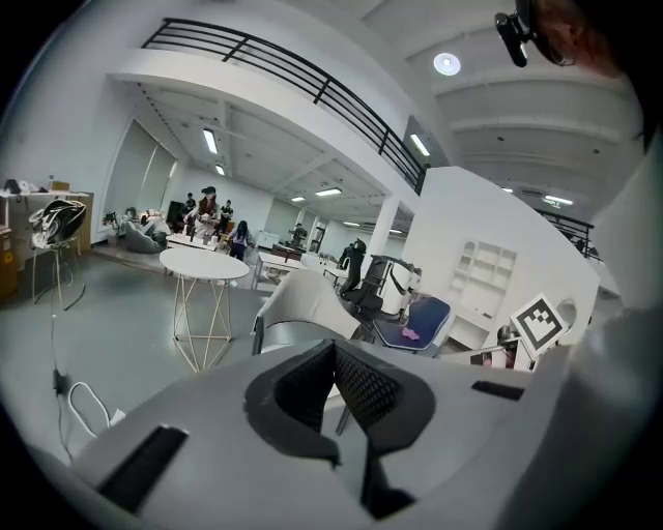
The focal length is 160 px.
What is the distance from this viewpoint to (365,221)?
19.033 feet

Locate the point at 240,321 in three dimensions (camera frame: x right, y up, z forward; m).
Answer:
(-0.857, -0.548, 1.314)

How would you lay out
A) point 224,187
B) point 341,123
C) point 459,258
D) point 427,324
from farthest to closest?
1. point 224,187
2. point 459,258
3. point 341,123
4. point 427,324

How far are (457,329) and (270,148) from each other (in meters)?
5.080

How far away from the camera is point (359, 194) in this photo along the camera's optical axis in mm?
4098

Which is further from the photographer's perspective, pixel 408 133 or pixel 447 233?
pixel 408 133

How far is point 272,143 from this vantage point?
100.81 inches

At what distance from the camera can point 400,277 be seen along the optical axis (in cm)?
221.1

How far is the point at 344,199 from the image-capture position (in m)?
4.781

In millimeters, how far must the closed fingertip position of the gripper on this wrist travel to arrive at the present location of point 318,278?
696

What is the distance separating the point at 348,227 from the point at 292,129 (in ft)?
14.483

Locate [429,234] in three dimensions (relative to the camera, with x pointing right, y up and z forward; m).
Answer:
(2.116, 0.637, 3.009)

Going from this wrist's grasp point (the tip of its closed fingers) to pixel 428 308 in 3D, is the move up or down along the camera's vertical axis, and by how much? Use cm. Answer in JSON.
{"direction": "down", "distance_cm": 34.3}

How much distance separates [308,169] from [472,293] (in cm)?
408.8

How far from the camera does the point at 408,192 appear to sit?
306.3cm

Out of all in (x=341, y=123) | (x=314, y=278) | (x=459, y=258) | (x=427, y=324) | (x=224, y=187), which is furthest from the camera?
(x=224, y=187)

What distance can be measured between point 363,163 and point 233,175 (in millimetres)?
4902

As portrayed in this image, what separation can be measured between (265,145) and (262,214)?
317.7cm

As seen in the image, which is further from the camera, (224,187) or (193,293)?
(224,187)

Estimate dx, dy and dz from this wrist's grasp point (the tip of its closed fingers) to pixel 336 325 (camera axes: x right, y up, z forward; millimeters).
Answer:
(18, -263, 656)

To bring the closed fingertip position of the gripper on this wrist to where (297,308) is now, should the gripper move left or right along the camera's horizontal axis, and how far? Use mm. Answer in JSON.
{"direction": "left", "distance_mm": 173}

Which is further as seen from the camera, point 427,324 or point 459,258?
point 459,258

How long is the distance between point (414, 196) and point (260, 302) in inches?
149.36

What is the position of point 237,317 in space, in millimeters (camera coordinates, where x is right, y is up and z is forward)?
(-909, -522, 1346)

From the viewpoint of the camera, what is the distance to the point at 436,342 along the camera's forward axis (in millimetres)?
2240

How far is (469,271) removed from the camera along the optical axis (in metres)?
2.208

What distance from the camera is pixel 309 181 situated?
4.238m
